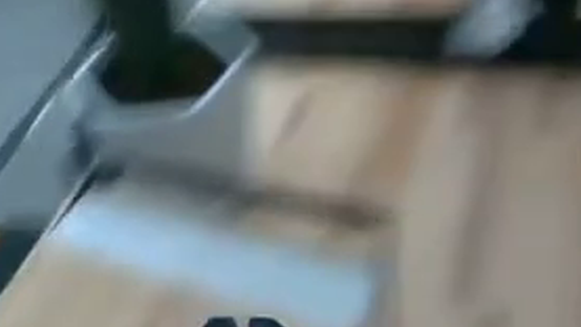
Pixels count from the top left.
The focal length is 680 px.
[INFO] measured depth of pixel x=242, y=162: 56.9 centimeters
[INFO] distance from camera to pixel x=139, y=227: 39.4 centimeters
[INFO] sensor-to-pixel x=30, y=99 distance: 237.9 centimeters
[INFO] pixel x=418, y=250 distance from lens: 54.6 centimeters
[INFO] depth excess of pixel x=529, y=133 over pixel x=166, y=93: 10.7 centimeters
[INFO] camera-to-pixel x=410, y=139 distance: 64.1 centimeters
